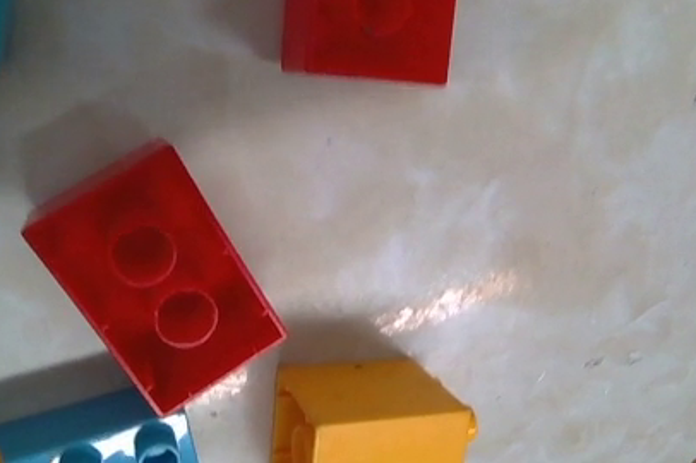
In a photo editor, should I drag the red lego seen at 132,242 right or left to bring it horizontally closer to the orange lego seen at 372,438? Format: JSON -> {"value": "right"}
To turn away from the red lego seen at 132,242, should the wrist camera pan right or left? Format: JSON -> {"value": "right"}
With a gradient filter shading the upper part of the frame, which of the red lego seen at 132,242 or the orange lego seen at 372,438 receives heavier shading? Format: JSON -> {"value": "the red lego"}
